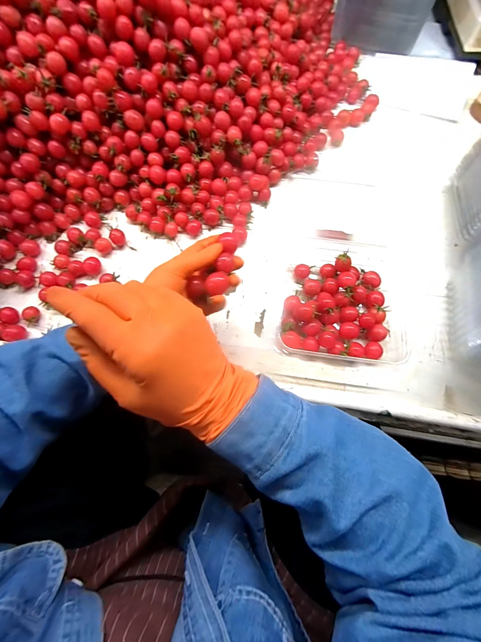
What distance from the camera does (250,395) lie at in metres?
0.204

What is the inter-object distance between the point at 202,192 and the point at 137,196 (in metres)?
0.111

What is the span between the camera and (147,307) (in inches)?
7.19

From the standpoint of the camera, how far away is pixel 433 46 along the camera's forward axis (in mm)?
603

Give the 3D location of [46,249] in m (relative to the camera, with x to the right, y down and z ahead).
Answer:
(-0.317, -0.116, 0.451)

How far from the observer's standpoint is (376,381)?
385 mm

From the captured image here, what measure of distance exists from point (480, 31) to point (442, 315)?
56.7cm

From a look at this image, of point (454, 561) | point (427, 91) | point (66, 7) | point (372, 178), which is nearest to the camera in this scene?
point (454, 561)

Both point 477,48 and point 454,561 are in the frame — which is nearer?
point 454,561

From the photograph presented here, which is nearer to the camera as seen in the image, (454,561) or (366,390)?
(454,561)

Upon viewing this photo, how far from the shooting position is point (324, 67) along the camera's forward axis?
52.5 centimetres

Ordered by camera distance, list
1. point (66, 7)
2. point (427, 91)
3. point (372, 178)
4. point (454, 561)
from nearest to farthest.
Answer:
point (454, 561), point (66, 7), point (372, 178), point (427, 91)

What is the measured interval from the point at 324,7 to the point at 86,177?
26.36 inches

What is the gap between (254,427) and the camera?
7.71 inches

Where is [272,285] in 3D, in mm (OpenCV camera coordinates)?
(51, -56, 433)

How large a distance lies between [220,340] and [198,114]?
1.141ft

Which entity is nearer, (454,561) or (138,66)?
(454,561)

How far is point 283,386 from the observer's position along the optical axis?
1.208 ft

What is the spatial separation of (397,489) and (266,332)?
24.7 cm

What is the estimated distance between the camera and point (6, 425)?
23.8 centimetres

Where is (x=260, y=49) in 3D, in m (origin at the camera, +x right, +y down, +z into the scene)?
(0.033, -0.457, 0.465)

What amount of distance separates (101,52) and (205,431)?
526 mm

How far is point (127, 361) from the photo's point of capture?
0.166 metres
